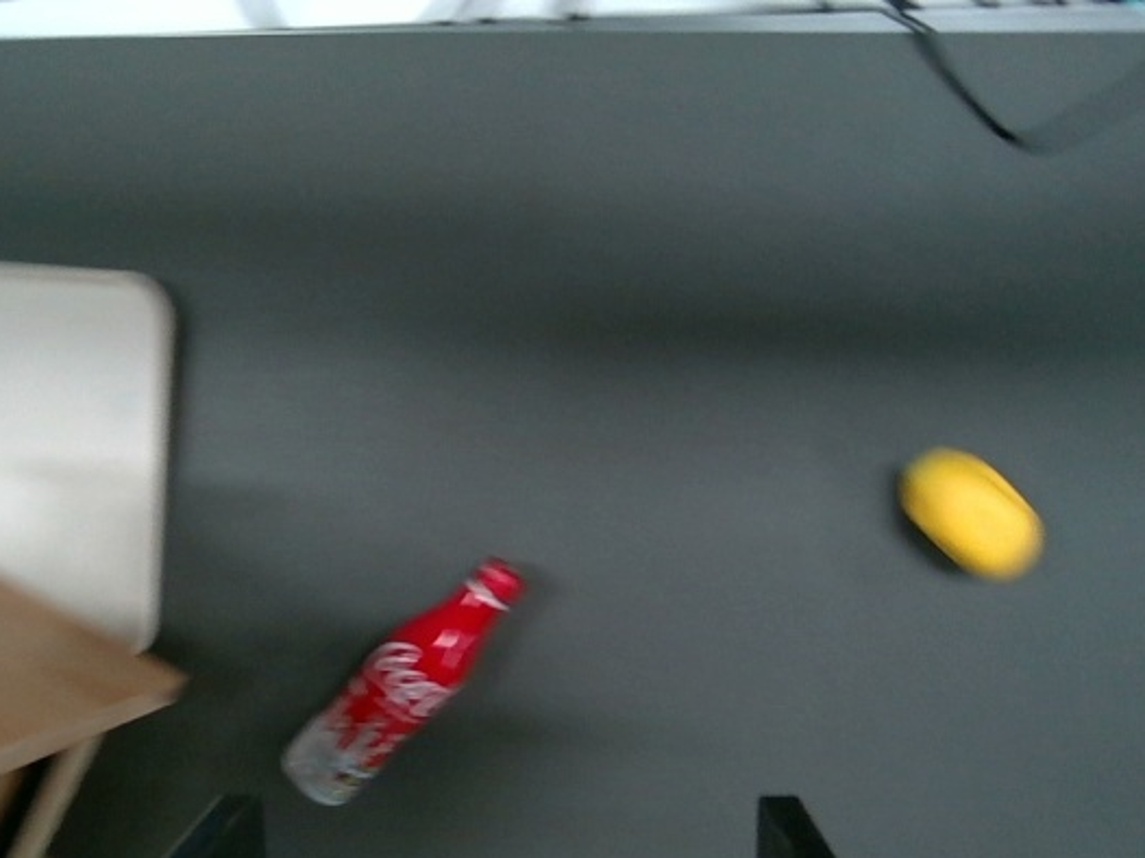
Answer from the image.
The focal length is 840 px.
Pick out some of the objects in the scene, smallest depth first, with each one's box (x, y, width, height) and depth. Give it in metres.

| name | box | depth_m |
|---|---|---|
| yellow lemon | [899, 449, 146, 132] | 0.480 |
| red coca-cola bottle | [283, 560, 239, 246] | 0.528 |

